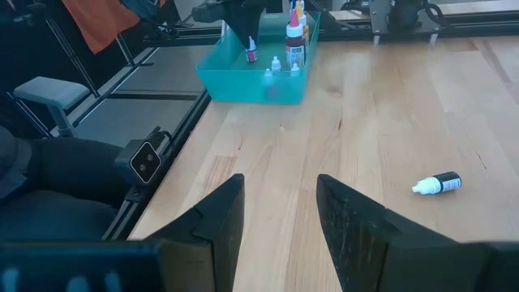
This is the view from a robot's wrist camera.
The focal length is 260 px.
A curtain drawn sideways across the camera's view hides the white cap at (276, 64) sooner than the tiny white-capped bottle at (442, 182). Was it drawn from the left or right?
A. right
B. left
B.
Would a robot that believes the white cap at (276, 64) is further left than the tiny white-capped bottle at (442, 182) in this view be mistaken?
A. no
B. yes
A.
